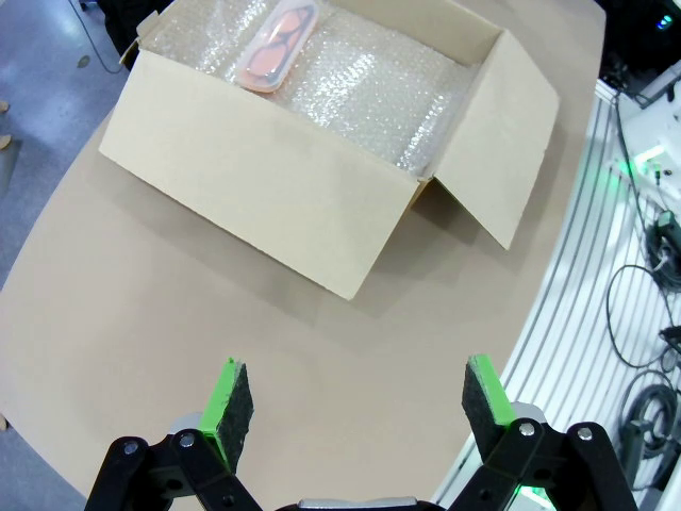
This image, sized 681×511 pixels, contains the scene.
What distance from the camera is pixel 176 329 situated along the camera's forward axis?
15.27 inches

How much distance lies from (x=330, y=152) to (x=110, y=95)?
1.625 metres

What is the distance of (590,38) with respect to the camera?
0.539 m

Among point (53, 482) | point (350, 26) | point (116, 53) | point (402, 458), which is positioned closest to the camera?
point (402, 458)

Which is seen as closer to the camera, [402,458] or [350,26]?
[402,458]

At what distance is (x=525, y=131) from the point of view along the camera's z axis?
0.382 m

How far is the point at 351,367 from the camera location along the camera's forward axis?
395mm

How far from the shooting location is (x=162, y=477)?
0.088 meters

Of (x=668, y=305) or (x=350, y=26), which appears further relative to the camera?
(x=668, y=305)

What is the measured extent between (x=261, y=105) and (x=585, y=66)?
22.45 inches

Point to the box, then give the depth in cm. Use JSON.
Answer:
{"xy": [265, 182], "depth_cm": 35.0}

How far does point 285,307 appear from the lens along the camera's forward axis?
402mm

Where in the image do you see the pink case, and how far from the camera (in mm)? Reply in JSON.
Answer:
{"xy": [278, 47], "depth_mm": 429}

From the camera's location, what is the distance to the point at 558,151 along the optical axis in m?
0.469

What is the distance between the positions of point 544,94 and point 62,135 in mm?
1834

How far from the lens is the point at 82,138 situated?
1366 mm

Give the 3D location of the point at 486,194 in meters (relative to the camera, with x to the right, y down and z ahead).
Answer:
(0.142, -0.065, 0.353)

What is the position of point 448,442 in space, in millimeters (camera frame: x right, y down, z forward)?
(120, 201, 385)

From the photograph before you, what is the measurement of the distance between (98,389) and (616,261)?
33.58 inches
